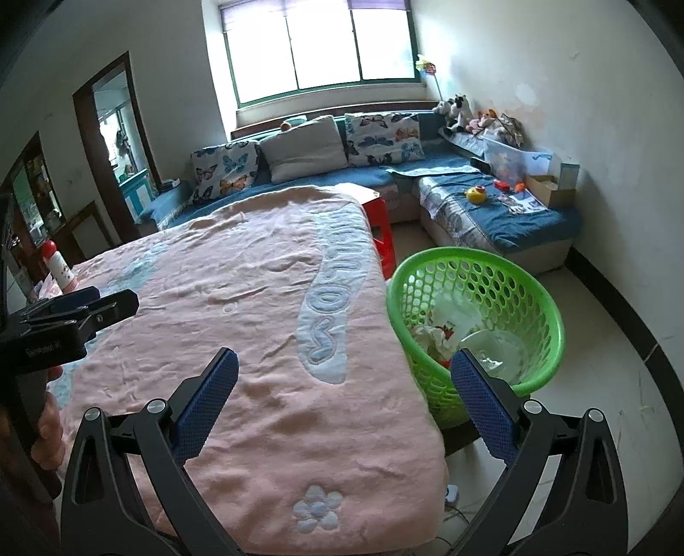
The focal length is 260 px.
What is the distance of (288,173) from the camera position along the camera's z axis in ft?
5.88

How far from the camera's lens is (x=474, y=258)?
1.345ft

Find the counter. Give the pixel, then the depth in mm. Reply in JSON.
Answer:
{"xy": [458, 436], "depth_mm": 391}

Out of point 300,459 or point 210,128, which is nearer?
point 300,459

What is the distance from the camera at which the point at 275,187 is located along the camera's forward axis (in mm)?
1682

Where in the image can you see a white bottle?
(60, 267)

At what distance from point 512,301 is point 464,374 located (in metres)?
0.38

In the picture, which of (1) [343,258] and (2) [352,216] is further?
(2) [352,216]

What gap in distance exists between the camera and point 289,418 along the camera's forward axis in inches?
8.49

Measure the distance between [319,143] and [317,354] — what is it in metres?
1.89

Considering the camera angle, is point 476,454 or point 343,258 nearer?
point 343,258

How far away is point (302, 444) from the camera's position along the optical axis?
19.5cm

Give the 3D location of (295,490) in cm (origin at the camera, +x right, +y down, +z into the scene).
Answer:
(-4.1, 17.7, 16.1)

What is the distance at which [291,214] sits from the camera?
1.814 ft

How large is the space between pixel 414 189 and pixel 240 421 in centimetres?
155.9

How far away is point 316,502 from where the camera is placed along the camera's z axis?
15.3 cm

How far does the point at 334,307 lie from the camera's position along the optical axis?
0.33m

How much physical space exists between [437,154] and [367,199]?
1.27m

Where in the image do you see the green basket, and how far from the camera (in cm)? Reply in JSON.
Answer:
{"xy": [539, 300], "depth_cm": 33.4}

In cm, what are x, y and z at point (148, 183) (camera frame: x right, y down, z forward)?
(-286.8, -135.3, 289.0)
